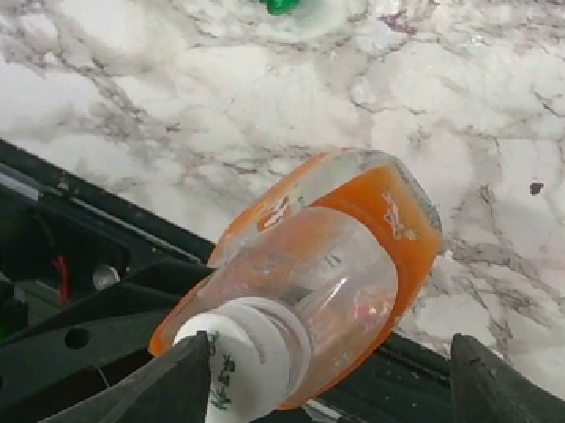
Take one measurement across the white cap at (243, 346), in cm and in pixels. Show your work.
Physical size ≈ 2.9 cm
Opposite edges: (227, 303), (269, 411)
Size in pixels = √((269 - 227)² + (411 - 303)²) = 116 px
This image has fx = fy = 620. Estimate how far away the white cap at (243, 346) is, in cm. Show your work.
Distance from the camera = focal length × physical size / size in pixels = 620 × 2.9 / 116 = 15.5 cm
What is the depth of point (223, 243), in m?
0.305
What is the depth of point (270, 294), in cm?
18.4
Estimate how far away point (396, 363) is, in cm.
48.1
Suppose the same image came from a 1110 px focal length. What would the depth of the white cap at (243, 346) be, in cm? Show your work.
Distance from the camera = focal length × physical size / size in pixels = 1110 × 2.9 / 116 = 27.8 cm
